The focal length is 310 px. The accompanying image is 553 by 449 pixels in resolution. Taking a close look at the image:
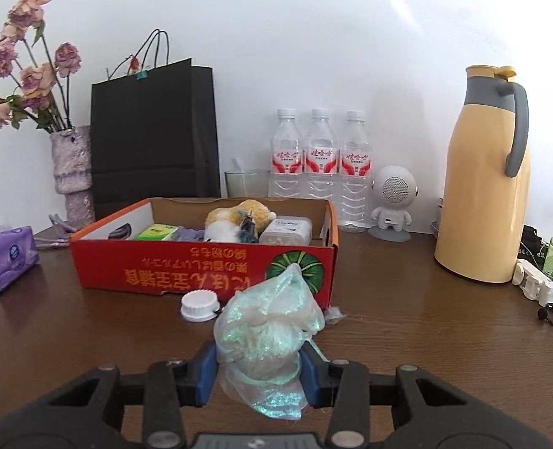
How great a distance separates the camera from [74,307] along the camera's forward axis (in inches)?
11.99

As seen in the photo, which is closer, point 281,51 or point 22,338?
point 22,338

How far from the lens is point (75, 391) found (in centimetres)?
6.4

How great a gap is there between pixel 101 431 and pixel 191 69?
0.54 m

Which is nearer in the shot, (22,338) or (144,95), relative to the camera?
(22,338)

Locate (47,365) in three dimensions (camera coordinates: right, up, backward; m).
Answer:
(-0.209, -0.120, -0.206)

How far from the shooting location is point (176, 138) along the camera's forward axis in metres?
0.51

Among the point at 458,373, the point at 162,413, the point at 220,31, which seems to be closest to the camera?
the point at 162,413

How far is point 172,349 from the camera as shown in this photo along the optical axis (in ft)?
0.81

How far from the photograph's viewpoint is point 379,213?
1.824 feet

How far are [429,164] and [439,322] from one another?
0.37 m

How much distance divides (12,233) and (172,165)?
12.05 inches

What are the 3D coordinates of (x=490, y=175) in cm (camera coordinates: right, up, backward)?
(28.0, 7.5, -34.1)

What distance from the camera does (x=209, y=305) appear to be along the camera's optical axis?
11.46 inches

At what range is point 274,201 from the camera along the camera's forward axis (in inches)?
20.04

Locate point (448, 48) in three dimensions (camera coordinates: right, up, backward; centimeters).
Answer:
(33.9, 36.1, -47.9)

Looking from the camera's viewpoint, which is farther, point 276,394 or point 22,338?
point 22,338

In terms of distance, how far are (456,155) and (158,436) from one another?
465 millimetres

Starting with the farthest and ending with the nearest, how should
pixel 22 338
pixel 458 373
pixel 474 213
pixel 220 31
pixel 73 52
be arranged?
pixel 220 31
pixel 73 52
pixel 474 213
pixel 22 338
pixel 458 373

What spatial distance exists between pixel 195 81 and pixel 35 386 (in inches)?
19.70

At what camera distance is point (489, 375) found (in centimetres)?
20.2

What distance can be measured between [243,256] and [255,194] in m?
0.30

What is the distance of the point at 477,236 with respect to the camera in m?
0.37
